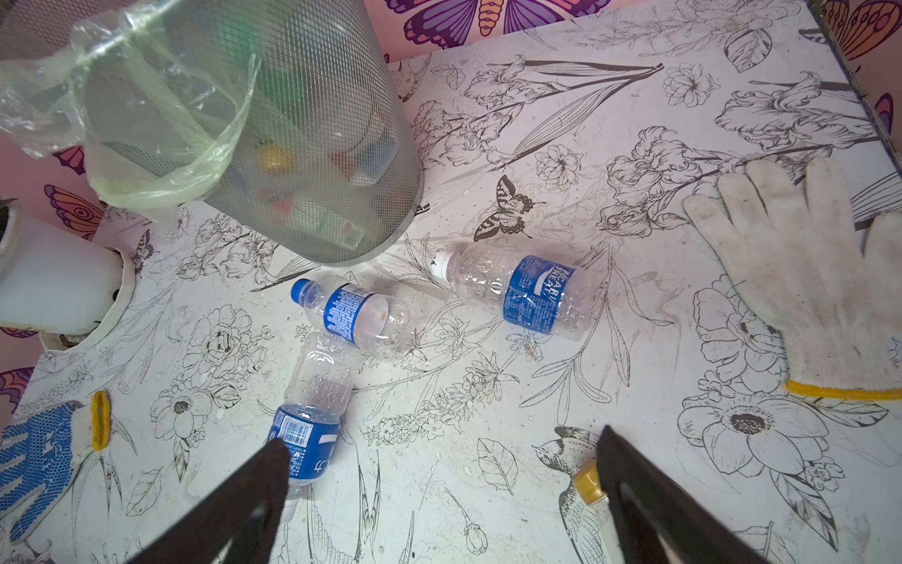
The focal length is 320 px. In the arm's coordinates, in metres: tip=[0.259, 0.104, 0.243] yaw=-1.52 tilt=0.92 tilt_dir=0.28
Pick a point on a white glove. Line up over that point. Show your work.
White glove: pixel (804, 273)
Spot straight below the gripper: (513, 439)
Error right in the picture ≈ 0.264 m
Error up in the picture ≈ 0.128 m
Picture right, in the arm's axes = (cos(yaw), sin(yaw)) = (cos(-1.52), sin(-1.52)) = (0.051, -0.999)
Picture up, in the arm's axes = (-sin(yaw), cos(yaw)) = (0.999, 0.051)
Move = error right × picture right + error up × picture up = 0.264 × (0.051, -0.999) + 0.128 × (0.999, 0.051) = (0.141, -0.257) m
Goal = tip + move = (0.259, 0.104) + (0.141, -0.257) = (0.400, -0.153) m
Length of the move = √(0.141² + (-0.257)²) = 0.293 m
Lined up to begin with (within 0.02 m)? 0.293 ≥ 0.02, so no
